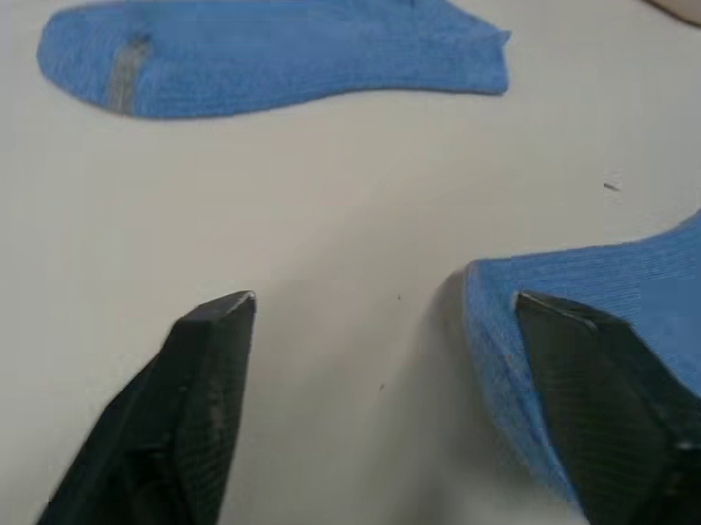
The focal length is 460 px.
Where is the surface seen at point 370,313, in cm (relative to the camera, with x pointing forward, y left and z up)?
(14.1, -0.6, -1.6)

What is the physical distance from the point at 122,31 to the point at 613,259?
0.211m

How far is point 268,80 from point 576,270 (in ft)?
0.459

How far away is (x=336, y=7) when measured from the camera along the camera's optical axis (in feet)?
0.767

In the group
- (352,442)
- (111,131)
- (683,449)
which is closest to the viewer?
(683,449)

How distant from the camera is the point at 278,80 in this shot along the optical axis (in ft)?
0.622

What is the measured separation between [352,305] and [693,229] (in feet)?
0.496

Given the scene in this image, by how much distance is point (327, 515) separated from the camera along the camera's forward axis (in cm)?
10.7

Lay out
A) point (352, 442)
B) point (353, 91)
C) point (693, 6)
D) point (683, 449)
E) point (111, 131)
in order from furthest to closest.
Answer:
point (693, 6) → point (353, 91) → point (111, 131) → point (352, 442) → point (683, 449)

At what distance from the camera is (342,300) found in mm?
141

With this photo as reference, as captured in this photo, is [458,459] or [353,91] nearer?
[458,459]

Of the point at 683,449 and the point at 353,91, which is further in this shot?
the point at 353,91

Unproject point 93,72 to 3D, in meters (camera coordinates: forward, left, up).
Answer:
(0.171, 0.098, 0.072)

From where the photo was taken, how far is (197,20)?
0.656 feet

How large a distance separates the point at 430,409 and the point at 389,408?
0.038 ft

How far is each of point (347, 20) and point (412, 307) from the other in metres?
0.162

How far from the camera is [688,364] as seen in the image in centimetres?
14.7

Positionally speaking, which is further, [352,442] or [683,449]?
[352,442]

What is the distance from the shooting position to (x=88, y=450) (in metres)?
0.059

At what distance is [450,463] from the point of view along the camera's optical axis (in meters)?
0.120

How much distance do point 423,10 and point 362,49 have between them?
0.192ft

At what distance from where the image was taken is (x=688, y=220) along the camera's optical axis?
0.195m

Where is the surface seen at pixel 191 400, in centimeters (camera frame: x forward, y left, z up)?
(6.3, 2.2, -1.9)
